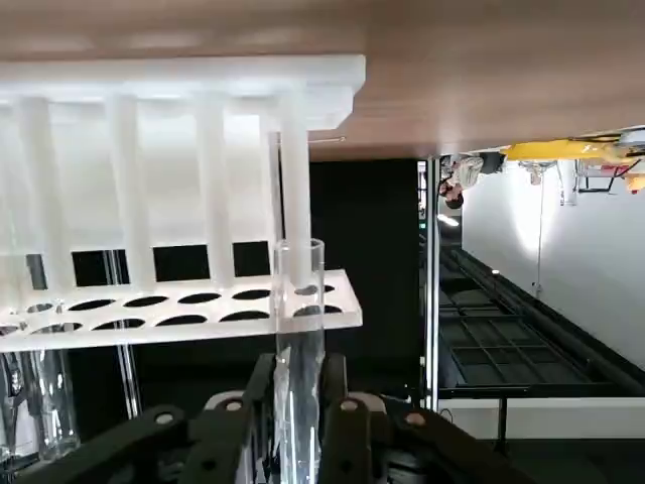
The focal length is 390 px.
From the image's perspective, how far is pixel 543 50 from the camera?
12.0 centimetres

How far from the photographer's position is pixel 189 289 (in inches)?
8.31

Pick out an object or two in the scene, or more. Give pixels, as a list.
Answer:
- clear glass tube [299,304]

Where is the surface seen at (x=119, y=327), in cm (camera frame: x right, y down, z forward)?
(-9.2, 3.6, 17.4)

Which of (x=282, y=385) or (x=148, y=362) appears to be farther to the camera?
(x=148, y=362)

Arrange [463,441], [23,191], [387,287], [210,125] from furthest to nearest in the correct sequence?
[387,287] > [23,191] > [210,125] > [463,441]

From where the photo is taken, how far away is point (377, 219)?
1374 millimetres

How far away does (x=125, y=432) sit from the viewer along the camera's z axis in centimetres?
9.7

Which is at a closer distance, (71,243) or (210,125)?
(210,125)

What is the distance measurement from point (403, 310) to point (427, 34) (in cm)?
137.7

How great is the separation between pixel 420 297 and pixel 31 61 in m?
1.380

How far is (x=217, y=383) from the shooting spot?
1.486m

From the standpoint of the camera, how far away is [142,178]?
0.143 meters

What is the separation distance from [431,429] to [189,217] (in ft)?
0.438

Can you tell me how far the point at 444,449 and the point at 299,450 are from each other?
0.068 meters

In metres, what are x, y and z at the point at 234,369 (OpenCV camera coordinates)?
(-0.340, 0.462, 1.476)

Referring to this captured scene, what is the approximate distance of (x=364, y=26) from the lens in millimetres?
92

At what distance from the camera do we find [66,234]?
0.499ft
